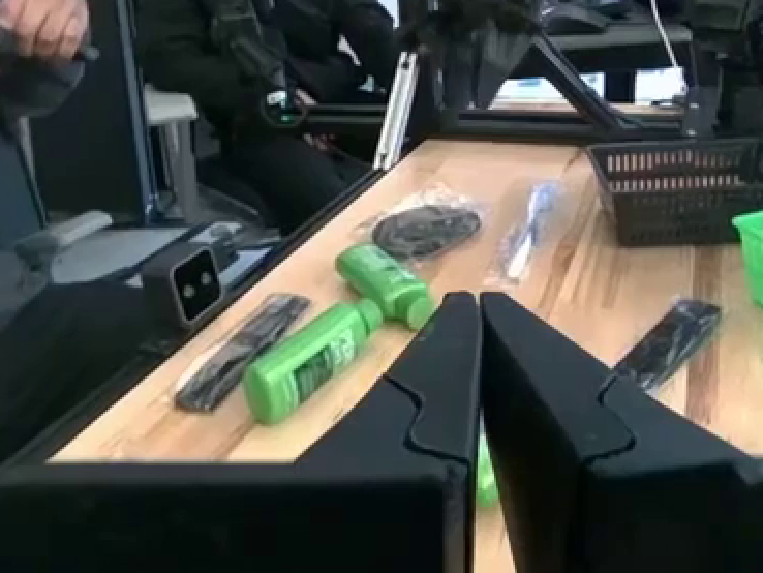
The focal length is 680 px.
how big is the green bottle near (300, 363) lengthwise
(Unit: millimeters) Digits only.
96
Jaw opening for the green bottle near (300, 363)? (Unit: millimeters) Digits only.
33
